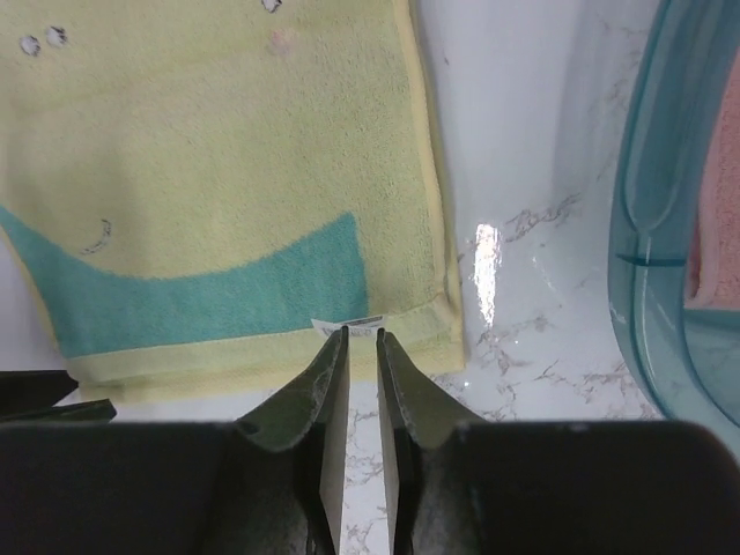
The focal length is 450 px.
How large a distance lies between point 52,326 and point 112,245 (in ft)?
0.238

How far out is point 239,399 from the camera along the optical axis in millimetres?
274

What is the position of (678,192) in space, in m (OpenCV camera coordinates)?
(0.096, -0.026, 0.138)

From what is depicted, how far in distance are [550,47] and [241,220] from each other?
17.5 cm

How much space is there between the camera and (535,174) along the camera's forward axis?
0.720 ft

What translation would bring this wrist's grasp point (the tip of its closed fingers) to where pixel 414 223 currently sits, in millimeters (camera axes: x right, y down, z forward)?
(26, -49, 85)

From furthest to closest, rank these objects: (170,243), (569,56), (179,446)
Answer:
1. (170,243)
2. (569,56)
3. (179,446)

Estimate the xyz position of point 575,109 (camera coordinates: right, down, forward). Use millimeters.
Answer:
(97, -79, 210)

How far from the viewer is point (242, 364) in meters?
0.268

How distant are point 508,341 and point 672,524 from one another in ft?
0.719

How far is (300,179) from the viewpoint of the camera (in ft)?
0.777

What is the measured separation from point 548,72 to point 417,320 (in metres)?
0.137

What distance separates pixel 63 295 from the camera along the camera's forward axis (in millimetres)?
274

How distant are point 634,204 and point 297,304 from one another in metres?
0.170

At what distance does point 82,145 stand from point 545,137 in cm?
24.7

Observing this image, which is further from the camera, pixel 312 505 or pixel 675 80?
pixel 675 80

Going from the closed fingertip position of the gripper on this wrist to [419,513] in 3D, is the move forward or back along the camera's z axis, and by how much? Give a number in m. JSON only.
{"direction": "back", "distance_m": 0.090}

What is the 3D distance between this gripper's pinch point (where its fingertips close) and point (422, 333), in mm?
104

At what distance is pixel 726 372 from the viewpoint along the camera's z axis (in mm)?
226

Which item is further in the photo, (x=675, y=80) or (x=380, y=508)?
(x=380, y=508)

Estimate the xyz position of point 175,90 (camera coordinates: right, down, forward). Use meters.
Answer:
(-0.101, -0.098, 0.235)

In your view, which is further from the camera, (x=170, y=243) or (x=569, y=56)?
(x=170, y=243)

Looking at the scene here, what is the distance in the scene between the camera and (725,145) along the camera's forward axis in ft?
0.607

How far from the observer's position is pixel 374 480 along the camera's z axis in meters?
0.275

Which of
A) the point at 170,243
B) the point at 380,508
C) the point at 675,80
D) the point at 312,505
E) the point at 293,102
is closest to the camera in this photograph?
the point at 312,505

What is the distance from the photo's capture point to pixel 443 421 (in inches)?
3.04

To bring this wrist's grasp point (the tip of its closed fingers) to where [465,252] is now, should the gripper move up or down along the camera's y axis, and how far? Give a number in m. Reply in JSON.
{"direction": "up", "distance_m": 0.034}
